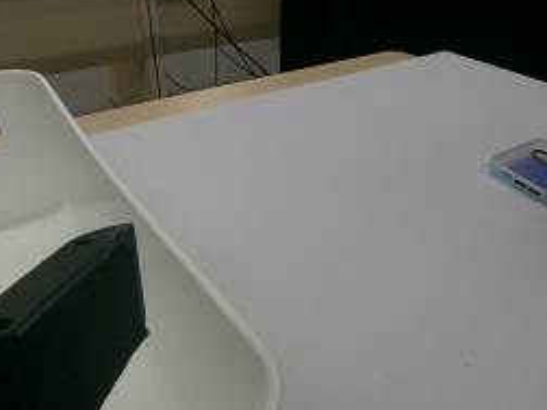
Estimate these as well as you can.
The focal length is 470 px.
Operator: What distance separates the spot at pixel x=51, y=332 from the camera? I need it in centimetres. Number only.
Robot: 6.7
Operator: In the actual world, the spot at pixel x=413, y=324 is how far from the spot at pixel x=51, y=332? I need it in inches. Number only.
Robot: 8.2
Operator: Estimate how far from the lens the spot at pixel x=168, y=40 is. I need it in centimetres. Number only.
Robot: 173.5
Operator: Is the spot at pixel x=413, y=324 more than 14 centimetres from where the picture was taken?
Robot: Yes
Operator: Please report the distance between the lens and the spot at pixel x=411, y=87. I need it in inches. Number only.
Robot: 21.6
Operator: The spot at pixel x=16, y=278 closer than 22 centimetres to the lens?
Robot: No
